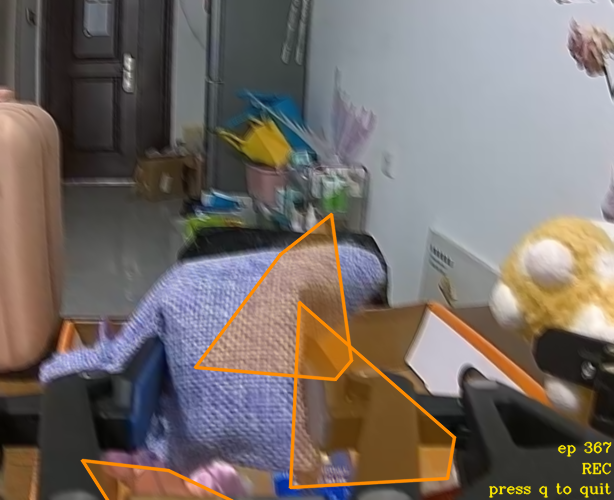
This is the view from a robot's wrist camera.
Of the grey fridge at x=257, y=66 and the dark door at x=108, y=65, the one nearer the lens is the grey fridge.
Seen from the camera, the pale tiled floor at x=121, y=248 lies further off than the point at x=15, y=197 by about 2.67 meters.
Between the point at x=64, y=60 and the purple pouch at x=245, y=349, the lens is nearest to the purple pouch at x=245, y=349.
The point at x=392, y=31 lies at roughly 1.80 meters from the camera.
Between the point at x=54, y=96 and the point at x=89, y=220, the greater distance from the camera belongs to the point at x=54, y=96.
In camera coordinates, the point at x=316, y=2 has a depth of 2.65 meters.
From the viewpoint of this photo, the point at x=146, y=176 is 4.05 meters away.
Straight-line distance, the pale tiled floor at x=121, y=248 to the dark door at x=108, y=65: 2.05 meters.
